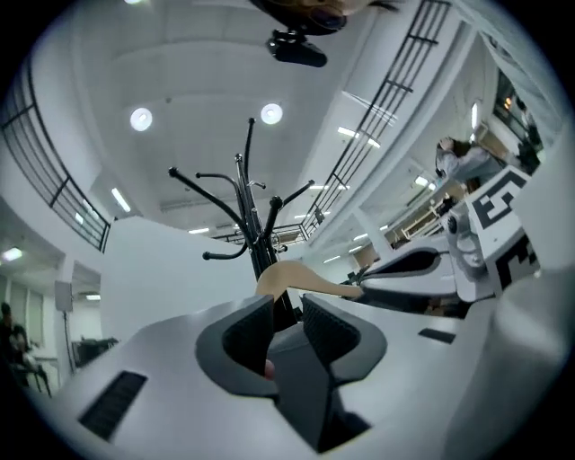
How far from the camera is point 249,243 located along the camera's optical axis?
0.296m

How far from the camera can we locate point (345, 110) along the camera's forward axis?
3437 mm

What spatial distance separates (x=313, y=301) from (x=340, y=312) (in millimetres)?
27

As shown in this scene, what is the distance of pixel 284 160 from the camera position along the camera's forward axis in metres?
4.964

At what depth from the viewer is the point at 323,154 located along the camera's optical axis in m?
4.764

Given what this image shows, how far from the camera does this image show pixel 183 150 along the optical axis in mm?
3388

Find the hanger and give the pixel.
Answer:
(301,279)

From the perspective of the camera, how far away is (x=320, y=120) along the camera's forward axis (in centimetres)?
384.0

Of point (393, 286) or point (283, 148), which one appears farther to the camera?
point (283, 148)

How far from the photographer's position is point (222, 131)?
11.488ft

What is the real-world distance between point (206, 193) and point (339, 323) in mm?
311

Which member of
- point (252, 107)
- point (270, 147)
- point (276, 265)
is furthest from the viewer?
point (270, 147)

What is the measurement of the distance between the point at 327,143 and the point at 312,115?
1.159 m

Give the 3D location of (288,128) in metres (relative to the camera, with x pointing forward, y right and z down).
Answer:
(3.931, 0.038, -3.414)

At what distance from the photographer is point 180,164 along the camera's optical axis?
3.722 m

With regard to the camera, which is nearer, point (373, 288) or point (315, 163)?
point (373, 288)

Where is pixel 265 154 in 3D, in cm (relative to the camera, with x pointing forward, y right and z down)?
(462.4, -82.3, -277.0)

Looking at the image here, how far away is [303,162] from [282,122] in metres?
1.796
